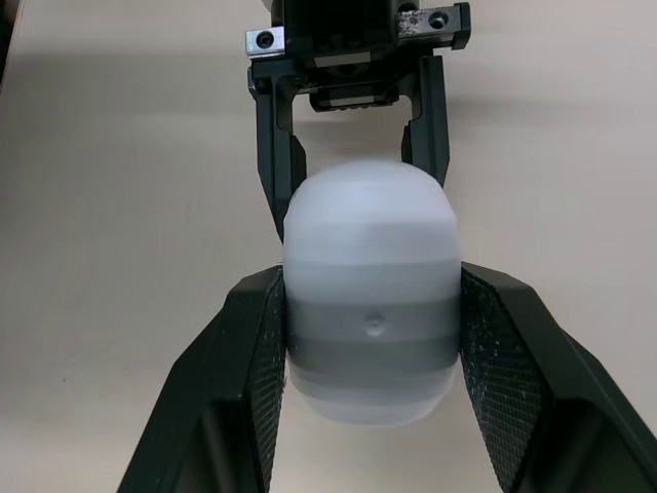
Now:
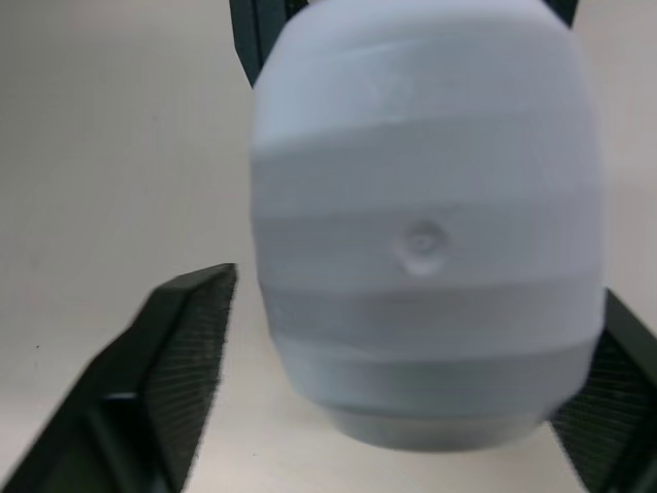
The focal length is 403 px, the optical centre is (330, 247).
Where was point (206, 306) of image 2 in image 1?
on the gripper
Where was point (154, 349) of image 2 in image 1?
on the gripper
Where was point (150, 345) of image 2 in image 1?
on the gripper
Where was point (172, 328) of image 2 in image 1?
on the gripper
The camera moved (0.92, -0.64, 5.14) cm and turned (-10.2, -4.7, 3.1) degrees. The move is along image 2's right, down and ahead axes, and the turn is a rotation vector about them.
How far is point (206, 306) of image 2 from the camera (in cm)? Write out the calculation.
Same point in image 1: it moves with the camera, so can't triangulate
Depth ≈ 7.8 cm
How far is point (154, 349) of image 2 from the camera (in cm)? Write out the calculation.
Same point in image 1: it moves with the camera, so can't triangulate
Depth ≈ 6.1 cm
